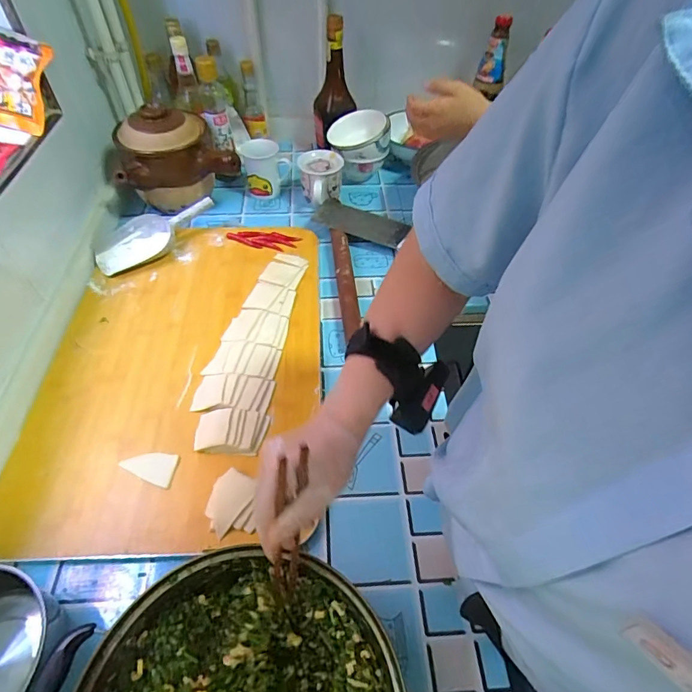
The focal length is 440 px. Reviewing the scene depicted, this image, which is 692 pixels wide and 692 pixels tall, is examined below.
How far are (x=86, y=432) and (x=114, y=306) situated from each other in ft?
0.753

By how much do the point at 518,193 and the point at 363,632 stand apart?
406 mm

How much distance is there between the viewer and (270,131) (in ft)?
3.432

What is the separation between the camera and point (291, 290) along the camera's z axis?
2.422 feet

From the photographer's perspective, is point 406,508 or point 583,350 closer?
point 583,350

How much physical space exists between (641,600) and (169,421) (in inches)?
21.84

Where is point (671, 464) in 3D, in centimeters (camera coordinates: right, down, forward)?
(12.4, 4.5, 16.9)

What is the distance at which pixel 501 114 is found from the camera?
26.3cm

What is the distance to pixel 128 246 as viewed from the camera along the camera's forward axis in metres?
0.795

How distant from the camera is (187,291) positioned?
756 millimetres

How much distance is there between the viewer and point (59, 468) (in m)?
0.544

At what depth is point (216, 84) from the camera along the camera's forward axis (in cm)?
85.6

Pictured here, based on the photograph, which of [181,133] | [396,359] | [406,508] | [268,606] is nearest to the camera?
[396,359]

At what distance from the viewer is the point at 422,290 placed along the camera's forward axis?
37.8 centimetres

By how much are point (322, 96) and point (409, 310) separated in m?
0.824

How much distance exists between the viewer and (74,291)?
0.743m

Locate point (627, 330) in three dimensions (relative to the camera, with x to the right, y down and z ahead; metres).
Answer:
(0.115, -0.006, 0.181)

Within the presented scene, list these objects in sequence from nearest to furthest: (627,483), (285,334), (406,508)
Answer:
(627,483) → (406,508) → (285,334)

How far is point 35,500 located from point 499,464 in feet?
1.793

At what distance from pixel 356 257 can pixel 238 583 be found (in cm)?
55.7

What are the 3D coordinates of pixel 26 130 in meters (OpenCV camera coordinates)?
(-0.473, -0.319, 0.655)

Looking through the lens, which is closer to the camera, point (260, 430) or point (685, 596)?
point (685, 596)

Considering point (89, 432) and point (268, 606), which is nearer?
point (268, 606)
